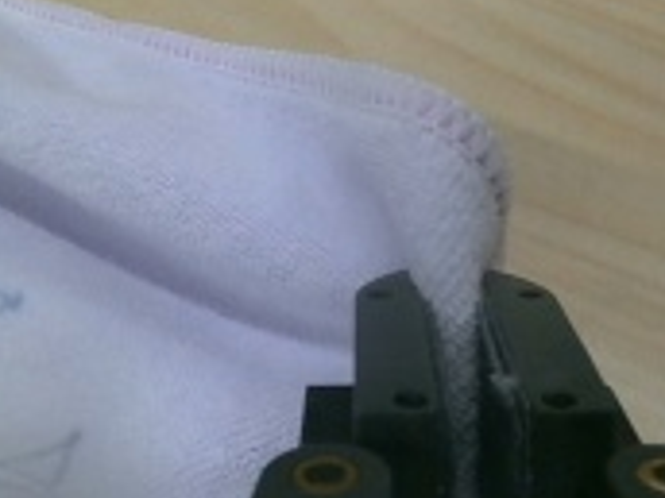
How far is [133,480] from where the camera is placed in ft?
0.34

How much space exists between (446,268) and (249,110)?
0.05m

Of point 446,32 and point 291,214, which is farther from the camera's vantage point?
point 446,32

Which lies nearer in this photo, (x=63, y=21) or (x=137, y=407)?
(x=137, y=407)

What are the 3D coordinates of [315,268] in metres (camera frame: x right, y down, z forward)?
(-0.002, 0.003, 0.115)

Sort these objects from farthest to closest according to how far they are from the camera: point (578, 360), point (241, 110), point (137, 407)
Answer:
1. point (241, 110)
2. point (137, 407)
3. point (578, 360)

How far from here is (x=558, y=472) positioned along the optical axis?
7.3 cm

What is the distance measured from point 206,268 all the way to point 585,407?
6.4 centimetres

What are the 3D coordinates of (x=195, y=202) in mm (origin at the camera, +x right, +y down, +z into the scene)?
(-20, -7, 124)

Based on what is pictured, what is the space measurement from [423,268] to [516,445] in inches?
1.32

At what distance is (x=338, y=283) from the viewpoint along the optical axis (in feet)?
0.38

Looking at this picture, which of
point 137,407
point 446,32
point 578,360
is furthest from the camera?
point 446,32

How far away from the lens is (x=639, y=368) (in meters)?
0.13

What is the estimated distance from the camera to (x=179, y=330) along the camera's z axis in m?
0.12

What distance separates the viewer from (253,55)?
14.0 cm

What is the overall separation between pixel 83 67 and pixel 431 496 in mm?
113

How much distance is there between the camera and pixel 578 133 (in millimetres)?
150

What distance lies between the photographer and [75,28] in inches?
6.58

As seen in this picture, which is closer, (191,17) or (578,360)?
(578,360)

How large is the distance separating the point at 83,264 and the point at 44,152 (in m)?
0.02

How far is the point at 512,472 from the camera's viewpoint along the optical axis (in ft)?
0.25

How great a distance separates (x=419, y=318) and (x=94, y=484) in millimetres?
46

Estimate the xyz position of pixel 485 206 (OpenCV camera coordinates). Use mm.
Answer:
(20, -5, 107)
